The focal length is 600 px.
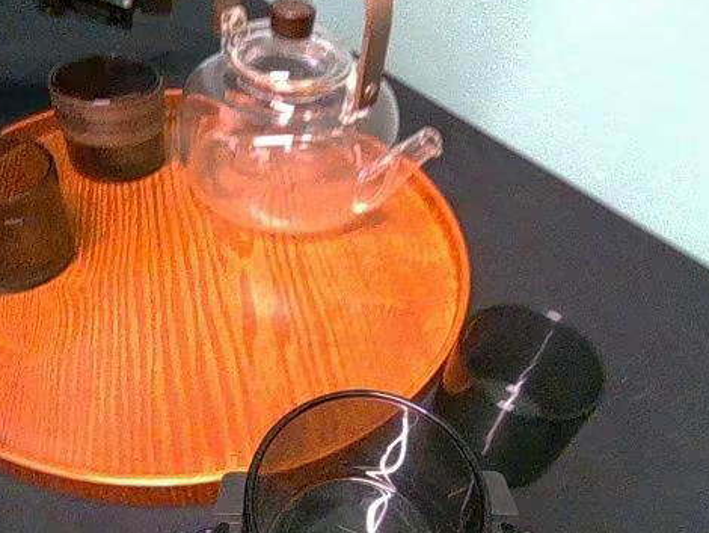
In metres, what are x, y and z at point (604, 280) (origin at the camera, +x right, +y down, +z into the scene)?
(0.164, 0.009, 0.394)

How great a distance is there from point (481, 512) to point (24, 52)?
55.7cm

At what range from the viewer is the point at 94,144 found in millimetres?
376

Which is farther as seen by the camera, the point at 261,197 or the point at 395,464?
the point at 261,197

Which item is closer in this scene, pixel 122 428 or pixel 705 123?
pixel 122 428

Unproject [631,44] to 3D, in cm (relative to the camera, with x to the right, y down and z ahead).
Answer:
(18.8, -15.0, 41.9)

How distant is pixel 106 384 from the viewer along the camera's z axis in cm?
28.2

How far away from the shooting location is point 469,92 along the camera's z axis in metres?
0.535

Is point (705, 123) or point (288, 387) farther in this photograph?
point (705, 123)

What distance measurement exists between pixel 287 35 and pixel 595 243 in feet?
0.819

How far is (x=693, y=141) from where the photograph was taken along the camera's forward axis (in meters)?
0.409

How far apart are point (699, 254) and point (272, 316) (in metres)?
0.312

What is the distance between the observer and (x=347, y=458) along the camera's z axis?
0.644ft

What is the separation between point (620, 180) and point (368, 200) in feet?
0.710

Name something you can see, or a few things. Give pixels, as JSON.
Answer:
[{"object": "small straight-sided glass", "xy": [365, 511]}]

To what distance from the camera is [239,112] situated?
1.136 ft

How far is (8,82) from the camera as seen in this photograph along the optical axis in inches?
19.29

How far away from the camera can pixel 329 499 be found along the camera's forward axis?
0.193 metres
